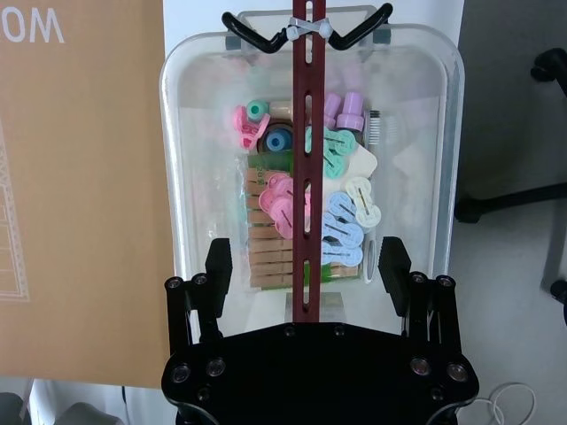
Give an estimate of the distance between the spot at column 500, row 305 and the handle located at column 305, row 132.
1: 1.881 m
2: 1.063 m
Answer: 2
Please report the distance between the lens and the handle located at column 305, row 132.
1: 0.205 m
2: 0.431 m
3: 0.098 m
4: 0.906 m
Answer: 1
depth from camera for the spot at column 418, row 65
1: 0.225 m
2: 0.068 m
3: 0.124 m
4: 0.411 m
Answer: 1
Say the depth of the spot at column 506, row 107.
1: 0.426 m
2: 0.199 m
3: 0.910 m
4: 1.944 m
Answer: 3
